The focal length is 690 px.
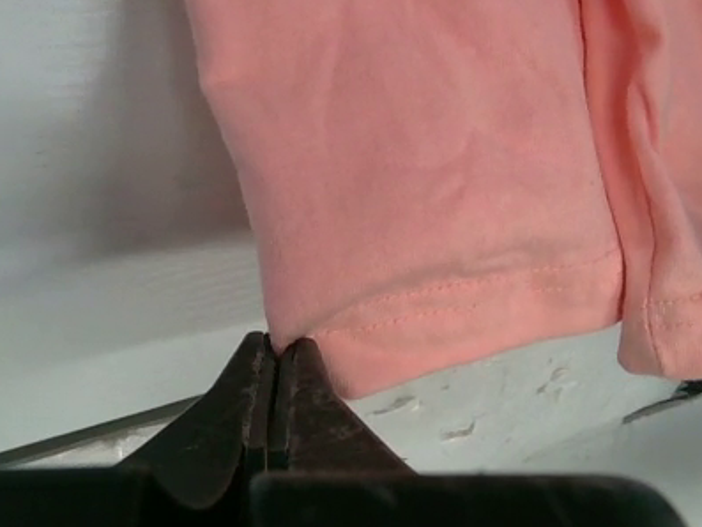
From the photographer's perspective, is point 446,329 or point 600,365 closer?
point 446,329

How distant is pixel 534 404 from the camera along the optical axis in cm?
33.2

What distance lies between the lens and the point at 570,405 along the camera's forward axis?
350 mm

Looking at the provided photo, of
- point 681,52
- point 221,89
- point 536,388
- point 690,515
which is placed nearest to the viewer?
point 221,89

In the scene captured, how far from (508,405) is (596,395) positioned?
0.067m

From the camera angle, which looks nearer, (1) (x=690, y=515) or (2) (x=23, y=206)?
(2) (x=23, y=206)

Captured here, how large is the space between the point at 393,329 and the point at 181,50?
0.088 meters

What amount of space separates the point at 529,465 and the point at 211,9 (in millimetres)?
288

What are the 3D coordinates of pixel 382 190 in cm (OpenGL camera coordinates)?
(0.7, 1.7, -15.9)

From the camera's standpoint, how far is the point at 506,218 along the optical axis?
173 millimetres

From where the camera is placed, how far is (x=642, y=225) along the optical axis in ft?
0.616

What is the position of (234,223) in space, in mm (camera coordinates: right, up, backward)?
(-35, 12, -204)

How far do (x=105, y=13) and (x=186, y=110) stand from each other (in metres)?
0.031

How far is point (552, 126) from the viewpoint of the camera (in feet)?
0.589

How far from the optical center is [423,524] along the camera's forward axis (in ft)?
0.107

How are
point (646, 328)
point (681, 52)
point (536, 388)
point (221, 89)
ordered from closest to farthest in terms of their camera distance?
1. point (221, 89)
2. point (646, 328)
3. point (681, 52)
4. point (536, 388)

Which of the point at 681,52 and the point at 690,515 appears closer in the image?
the point at 681,52

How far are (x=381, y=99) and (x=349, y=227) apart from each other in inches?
1.20

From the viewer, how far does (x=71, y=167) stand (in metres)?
0.171

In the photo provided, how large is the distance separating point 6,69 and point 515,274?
0.430 ft

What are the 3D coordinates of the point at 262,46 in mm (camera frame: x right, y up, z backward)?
(-19, 46, -147)

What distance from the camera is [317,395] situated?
0.107m

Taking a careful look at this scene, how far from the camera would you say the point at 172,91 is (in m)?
0.177
